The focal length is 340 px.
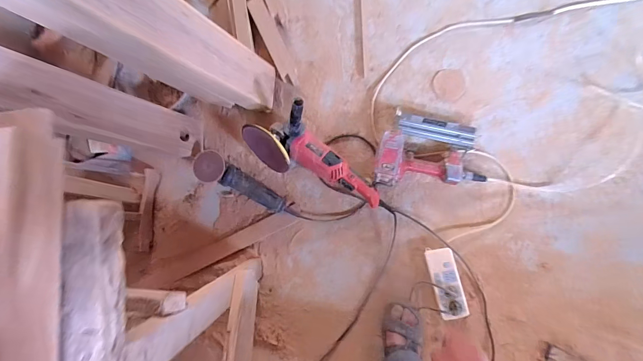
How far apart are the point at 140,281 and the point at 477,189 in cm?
109.0

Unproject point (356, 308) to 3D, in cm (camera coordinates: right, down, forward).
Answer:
(10.4, 38.4, 101.8)

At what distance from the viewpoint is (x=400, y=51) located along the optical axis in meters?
1.07

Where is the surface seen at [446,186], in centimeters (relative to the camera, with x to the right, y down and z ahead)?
(37.4, 1.8, 101.7)

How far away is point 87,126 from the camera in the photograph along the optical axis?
0.79 meters

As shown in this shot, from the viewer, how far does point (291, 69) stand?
3.510 ft

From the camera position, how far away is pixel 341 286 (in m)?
1.04

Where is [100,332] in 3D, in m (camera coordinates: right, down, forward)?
(-0.253, 0.174, 0.389)

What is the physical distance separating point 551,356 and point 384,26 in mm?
1078

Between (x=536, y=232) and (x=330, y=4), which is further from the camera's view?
(x=330, y=4)

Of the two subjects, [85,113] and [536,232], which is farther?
[536,232]

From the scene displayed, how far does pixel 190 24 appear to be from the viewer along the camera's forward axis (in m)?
0.75

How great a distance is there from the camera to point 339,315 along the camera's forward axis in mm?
1017

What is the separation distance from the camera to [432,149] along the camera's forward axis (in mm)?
1050

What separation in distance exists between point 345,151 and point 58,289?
80.0cm

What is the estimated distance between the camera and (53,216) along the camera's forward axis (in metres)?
0.38

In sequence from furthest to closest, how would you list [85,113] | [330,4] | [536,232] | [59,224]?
[330,4] → [536,232] → [85,113] → [59,224]

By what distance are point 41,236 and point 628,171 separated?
131.5cm

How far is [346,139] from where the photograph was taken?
1.07 meters

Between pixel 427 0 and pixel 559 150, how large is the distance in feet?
2.01

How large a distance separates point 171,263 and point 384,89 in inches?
34.37

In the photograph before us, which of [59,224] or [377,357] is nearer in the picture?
[59,224]

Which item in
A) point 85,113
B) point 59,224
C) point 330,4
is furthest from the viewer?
point 330,4
